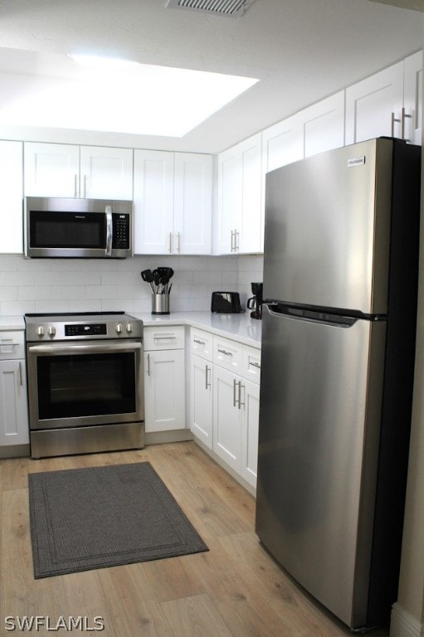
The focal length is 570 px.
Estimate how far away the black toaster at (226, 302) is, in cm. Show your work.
Edges: (210, 305), (241, 305)
Real size ≈ 24.6 cm
Size in pixels = 241 − 210 = 31 px
Depth = focal length × real size ÷ size in pixels = 570 × 24.6 ÷ 31 = 452.3 cm
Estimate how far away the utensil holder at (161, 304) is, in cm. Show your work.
Edges: (160, 294), (160, 315)
Real size ≈ 16.9 cm
Size in pixels = 315 − 294 = 21 px
Depth = focal length × real size ÷ size in pixels = 570 × 16.9 ÷ 21 = 458.7 cm
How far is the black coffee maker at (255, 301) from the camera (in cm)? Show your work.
Edges: (256, 282), (253, 318)
Real size ≈ 26.2 cm
Size in pixels = √((256 − 253)² + (318 − 282)²) = 36 px
Depth = focal length × real size ÷ size in pixels = 570 × 26.2 ÷ 36 = 414.8 cm
